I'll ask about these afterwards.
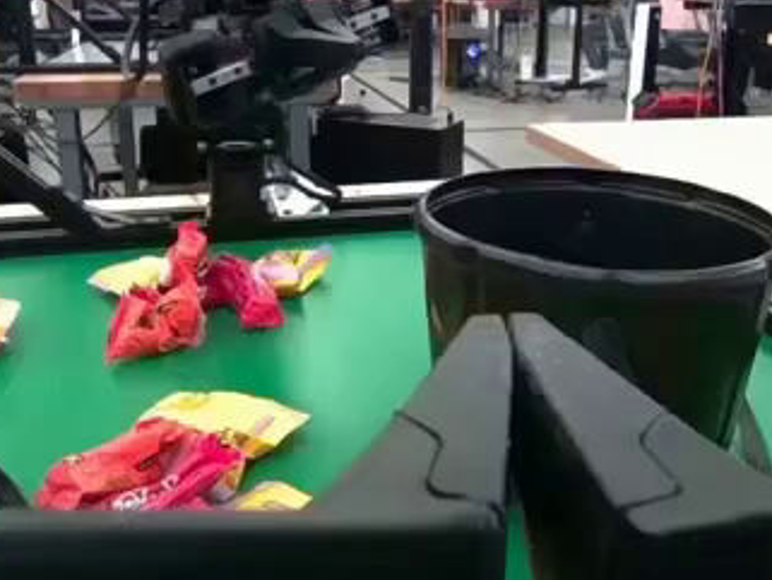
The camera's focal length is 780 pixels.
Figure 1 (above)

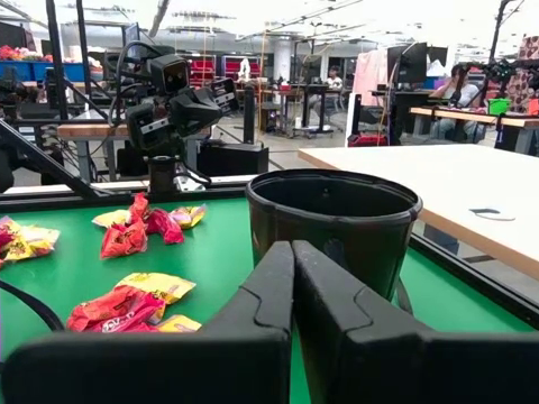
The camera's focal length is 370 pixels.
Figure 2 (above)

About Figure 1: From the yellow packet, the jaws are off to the right as seen in the photo.
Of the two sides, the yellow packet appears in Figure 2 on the left.
